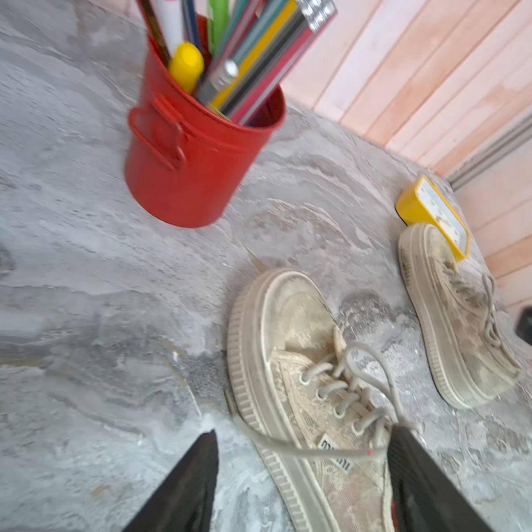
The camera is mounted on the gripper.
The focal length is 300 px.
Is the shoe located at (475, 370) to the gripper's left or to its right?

Right.

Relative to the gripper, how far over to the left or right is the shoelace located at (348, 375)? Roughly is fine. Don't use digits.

Three centimetres to the right.

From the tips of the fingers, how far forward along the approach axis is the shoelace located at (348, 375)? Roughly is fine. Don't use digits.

Ten centimetres.

